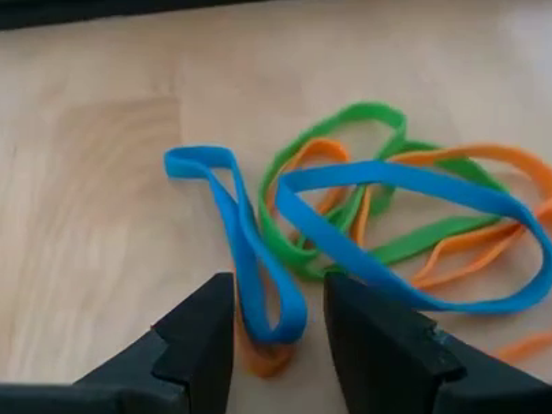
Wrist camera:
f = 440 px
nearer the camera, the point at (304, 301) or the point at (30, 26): the point at (304, 301)
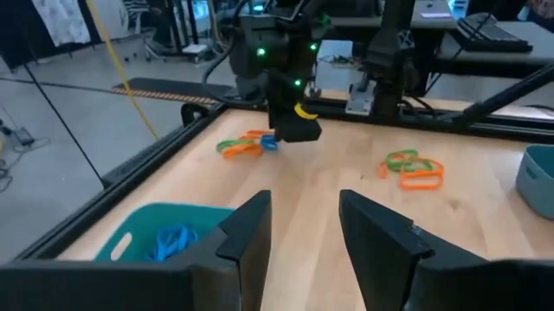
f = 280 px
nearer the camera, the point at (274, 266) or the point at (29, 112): the point at (274, 266)
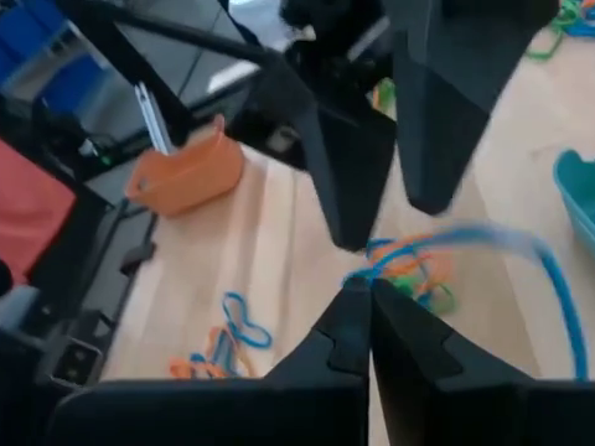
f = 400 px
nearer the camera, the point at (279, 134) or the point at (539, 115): the point at (279, 134)
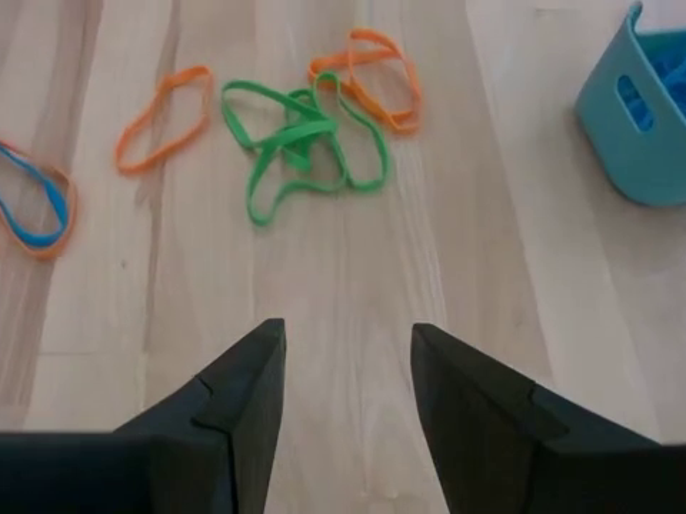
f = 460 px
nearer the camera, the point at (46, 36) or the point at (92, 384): the point at (92, 384)
